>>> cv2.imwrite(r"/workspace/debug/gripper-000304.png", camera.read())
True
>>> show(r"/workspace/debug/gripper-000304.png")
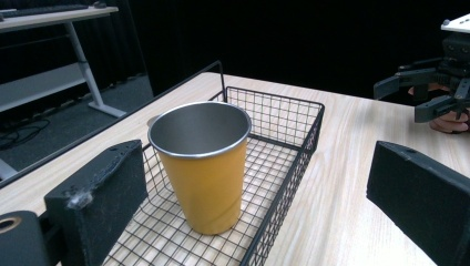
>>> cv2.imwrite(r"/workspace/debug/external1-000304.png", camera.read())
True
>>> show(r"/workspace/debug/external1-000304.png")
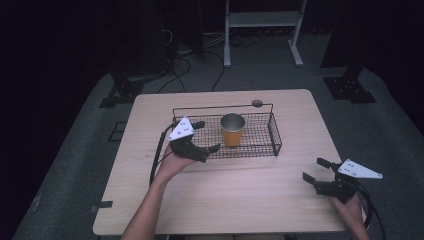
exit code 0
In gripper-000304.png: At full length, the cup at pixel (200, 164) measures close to 4.7 inches.
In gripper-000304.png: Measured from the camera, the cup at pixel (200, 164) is 6.8 inches away.
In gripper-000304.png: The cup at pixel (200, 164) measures 2.7 inches across.
